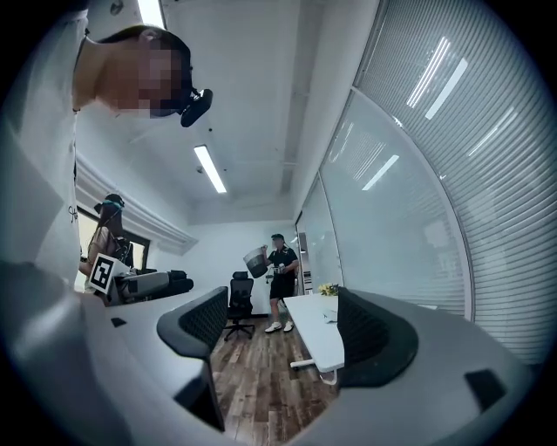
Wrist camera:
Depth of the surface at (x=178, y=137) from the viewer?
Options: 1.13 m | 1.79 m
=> 1.79 m
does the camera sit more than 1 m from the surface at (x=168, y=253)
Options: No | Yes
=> Yes
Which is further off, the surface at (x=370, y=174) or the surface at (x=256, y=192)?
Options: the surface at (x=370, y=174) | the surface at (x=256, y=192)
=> the surface at (x=256, y=192)
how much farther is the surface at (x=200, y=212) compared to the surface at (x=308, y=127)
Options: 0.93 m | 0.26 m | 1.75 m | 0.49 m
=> 1.75 m
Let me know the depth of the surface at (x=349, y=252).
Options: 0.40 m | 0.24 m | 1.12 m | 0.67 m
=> 1.12 m
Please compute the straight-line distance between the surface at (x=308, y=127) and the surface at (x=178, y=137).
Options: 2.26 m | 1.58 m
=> 2.26 m
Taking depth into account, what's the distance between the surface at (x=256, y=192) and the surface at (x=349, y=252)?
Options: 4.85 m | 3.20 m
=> 3.20 m
